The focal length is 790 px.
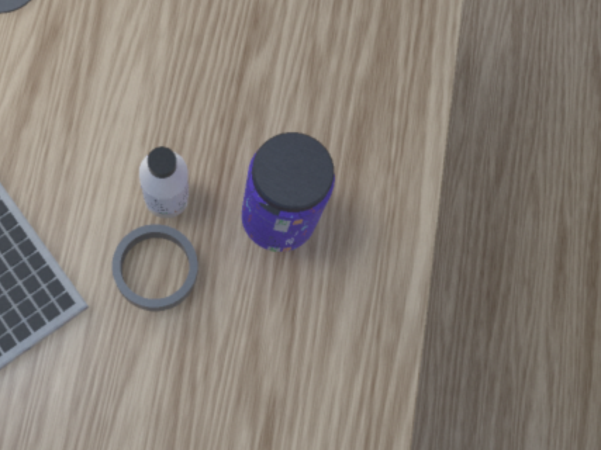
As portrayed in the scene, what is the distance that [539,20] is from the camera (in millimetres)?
1827

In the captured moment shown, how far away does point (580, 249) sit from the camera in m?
1.678

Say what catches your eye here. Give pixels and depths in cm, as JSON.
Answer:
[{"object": "bottle", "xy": [165, 183], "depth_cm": 80.4}]

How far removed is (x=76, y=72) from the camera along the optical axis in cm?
92.9

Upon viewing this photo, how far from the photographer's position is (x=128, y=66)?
94.0 centimetres

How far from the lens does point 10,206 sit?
2.811ft

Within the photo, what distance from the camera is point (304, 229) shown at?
0.824 m

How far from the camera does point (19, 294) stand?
82.6 centimetres

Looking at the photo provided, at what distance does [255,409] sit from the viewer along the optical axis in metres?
0.839
